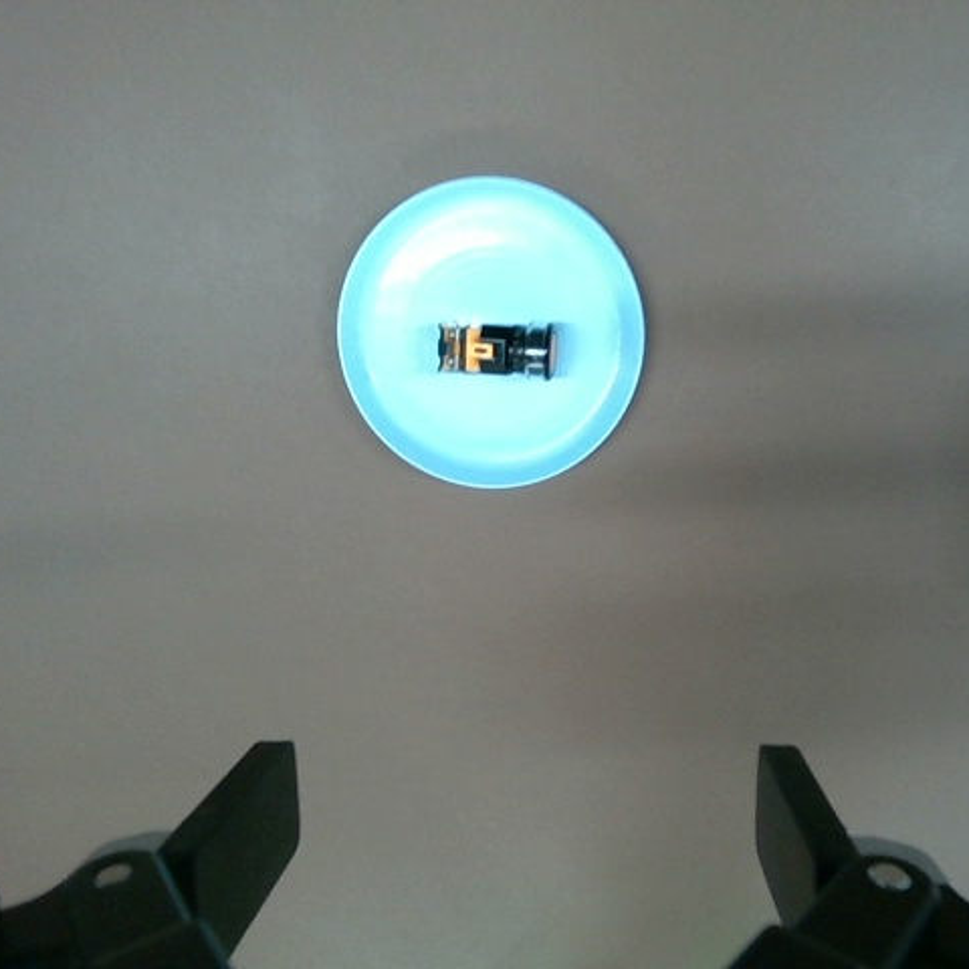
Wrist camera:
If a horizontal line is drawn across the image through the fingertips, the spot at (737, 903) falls below it.
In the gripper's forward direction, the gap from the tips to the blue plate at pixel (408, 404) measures 34 cm.
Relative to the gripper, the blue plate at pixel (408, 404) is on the left.
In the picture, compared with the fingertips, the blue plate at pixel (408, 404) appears higher.
